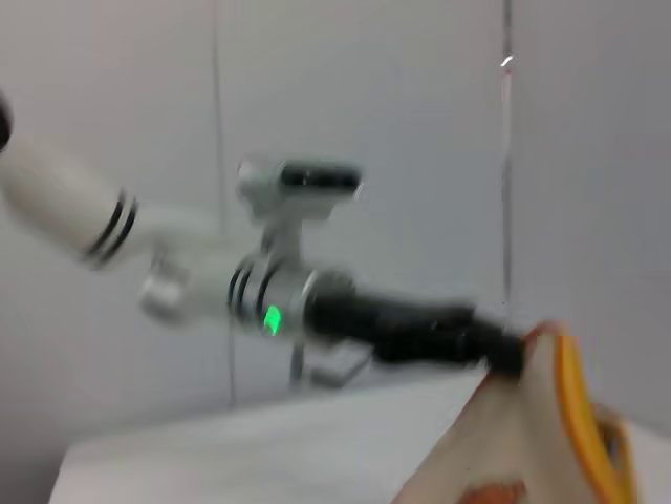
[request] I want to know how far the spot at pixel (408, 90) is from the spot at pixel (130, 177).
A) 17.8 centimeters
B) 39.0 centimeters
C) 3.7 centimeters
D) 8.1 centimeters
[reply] B
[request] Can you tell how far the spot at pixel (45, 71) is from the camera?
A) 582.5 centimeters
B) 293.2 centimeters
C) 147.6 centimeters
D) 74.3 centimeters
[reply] D
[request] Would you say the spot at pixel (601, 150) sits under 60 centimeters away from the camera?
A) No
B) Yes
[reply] A
